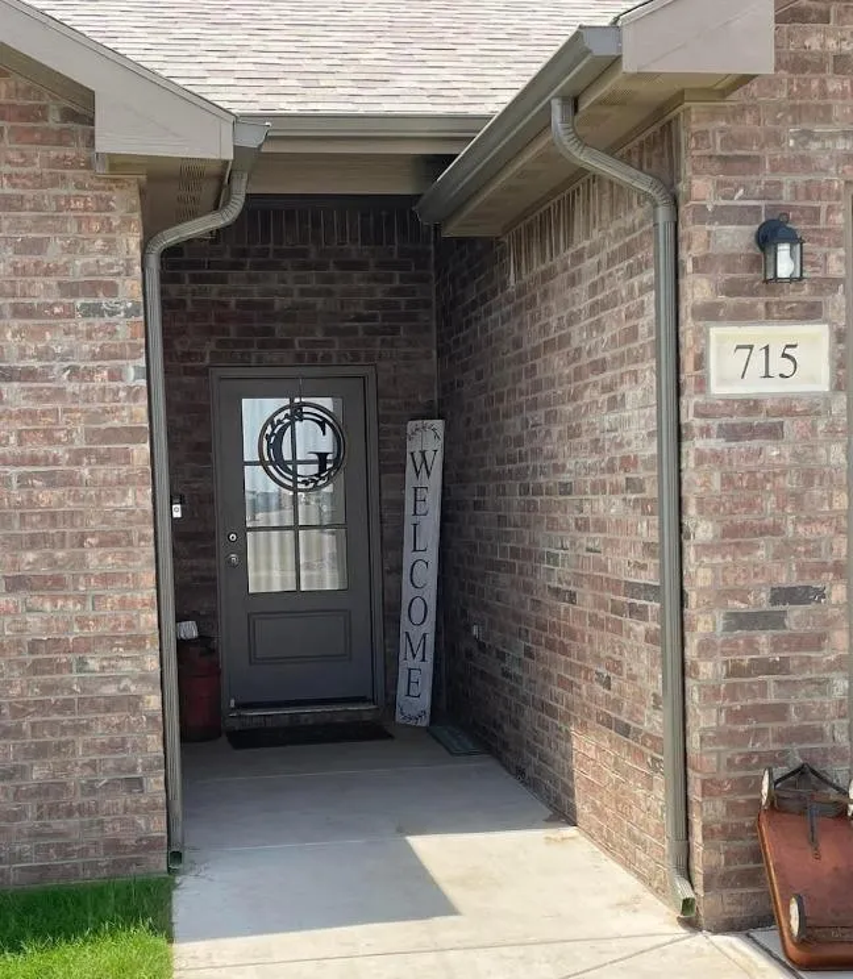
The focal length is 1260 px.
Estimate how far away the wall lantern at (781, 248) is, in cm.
425.4
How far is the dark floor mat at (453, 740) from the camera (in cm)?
755.9
